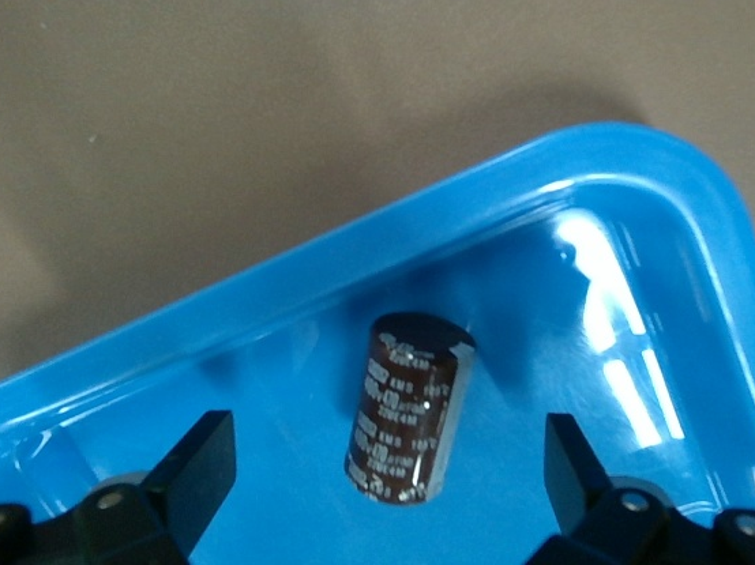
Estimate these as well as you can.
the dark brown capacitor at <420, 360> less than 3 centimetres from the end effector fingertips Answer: No.
